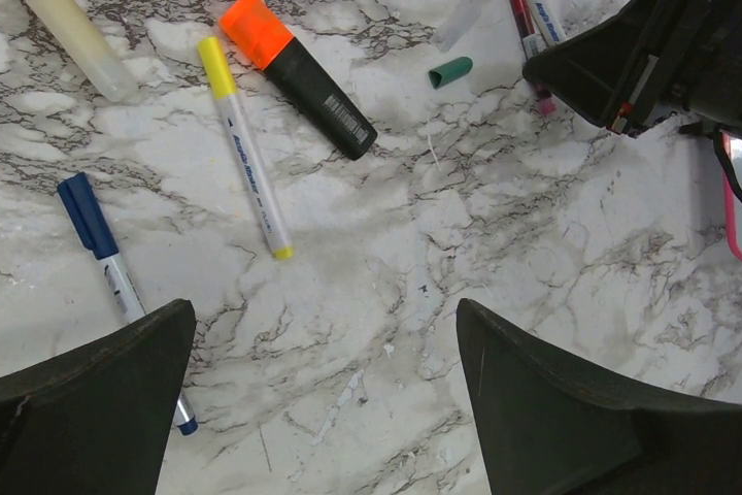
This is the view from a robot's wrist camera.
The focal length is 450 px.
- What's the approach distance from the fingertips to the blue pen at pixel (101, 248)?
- Roughly 5.7 centimetres.
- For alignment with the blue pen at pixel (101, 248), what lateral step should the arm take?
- 10.9 centimetres left, approximately.
